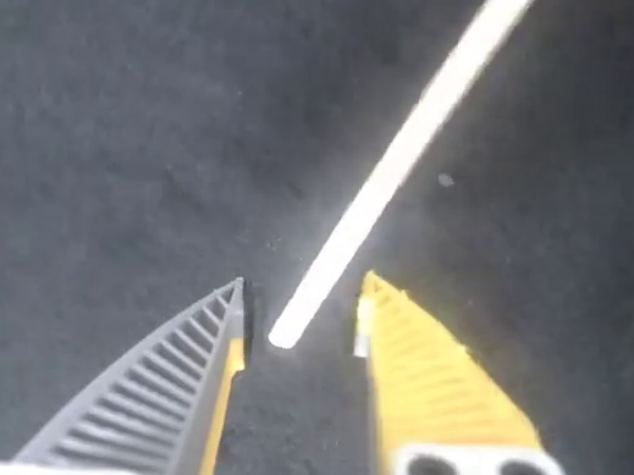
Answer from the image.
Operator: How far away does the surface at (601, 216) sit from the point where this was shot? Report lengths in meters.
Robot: The depth is 0.141 meters.
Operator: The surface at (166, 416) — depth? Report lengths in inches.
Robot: I'd say 3.5 inches.
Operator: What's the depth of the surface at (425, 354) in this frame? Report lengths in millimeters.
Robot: Depth: 104 millimeters.
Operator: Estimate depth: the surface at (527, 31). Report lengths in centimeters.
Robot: 13.5 centimeters from the camera.
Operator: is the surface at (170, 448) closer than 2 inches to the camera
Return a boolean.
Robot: False
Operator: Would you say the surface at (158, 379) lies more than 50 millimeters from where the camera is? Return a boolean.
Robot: True
